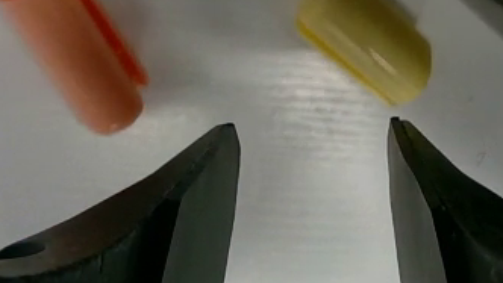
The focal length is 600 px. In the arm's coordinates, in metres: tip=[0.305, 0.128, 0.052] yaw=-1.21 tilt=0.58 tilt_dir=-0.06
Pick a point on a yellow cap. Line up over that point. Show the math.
Yellow cap: at (349, 15)
Going straight down, the gripper lands at: (290, 92)
Error right in the image ~ 0.012 m
Error up in the image ~ 0.028 m
Image right, in the arm's axes = (cos(yaw), sin(yaw)) = (cos(-1.21), sin(-1.21)) = (0.353, -0.936)
Image up, in the arm's axes = (-sin(yaw), cos(yaw)) = (0.936, 0.353)
Move = error right * image right + error up * image up = 0.012 * (0.353, -0.936) + 0.028 * (0.936, 0.353) = (0.030, -0.001) m
New position = tip + move = (0.305, 0.128) + (0.030, -0.001) = (0.335, 0.127) m
Length of the move = sqrt(0.030**2 + (-0.001)**2) = 0.030 m
Lined up before the move (within 0.02 m)? 0.030 >= 0.02, so no
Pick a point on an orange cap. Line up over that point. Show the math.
Orange cap: at (52, 8)
Going straight down, the gripper lands at: (290, 92)
Error right in the image ~ -0.056 m
Error up in the image ~ 0.036 m
Image right, in the arm's axes = (cos(yaw), sin(yaw)) = (cos(-1.21), sin(-1.21)) = (0.353, -0.936)
Image up, in the arm's axes = (-sin(yaw), cos(yaw)) = (0.936, 0.353)
Move = error right * image right + error up * image up = -0.056 * (0.353, -0.936) + 0.036 * (0.936, 0.353) = (0.014, 0.065) m
New position = tip + move = (0.305, 0.128) + (0.014, 0.065) = (0.319, 0.193) m
Length of the move = sqrt(0.014**2 + 0.065**2) = 0.066 m
Lined up before the move (within 0.02 m)? 0.066 >= 0.02, so no
